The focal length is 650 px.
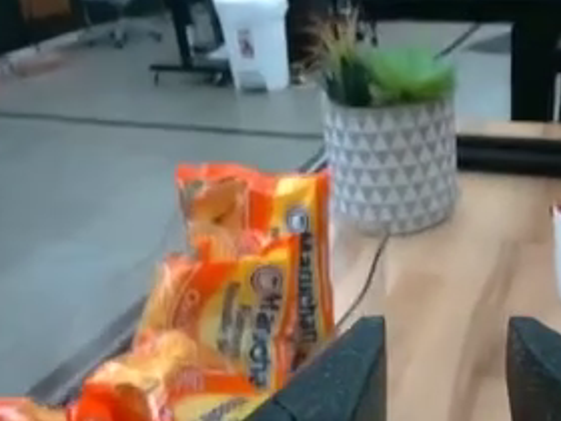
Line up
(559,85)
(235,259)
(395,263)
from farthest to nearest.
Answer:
(559,85) → (395,263) → (235,259)

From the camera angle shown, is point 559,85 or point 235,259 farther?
point 559,85

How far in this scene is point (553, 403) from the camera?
7.6cm

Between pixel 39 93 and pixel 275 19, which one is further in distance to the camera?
pixel 39 93

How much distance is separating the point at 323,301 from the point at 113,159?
10.825ft

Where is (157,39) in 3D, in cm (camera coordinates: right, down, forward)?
(-106.3, -152.5, 610.1)

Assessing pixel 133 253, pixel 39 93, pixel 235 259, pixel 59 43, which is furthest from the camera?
pixel 59 43

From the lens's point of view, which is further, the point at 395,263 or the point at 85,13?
the point at 85,13

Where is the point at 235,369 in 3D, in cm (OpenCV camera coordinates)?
(-2.5, 9.6, 39.7)

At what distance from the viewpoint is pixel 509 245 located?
57.3 centimetres

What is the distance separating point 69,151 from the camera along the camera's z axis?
382.0cm

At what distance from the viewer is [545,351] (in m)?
0.084

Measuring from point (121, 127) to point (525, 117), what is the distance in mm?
3295

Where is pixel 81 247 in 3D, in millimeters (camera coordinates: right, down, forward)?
(-770, 151, 2724)

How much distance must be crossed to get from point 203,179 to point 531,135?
52.7 cm

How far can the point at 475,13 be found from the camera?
105.7 centimetres

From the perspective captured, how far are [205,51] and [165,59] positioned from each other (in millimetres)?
542

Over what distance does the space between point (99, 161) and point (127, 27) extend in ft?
10.111

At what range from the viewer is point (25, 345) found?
7.053 feet

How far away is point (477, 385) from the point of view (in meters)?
0.418

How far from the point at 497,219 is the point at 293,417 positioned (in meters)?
0.591

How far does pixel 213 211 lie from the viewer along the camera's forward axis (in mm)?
463

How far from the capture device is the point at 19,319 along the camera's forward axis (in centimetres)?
229.6
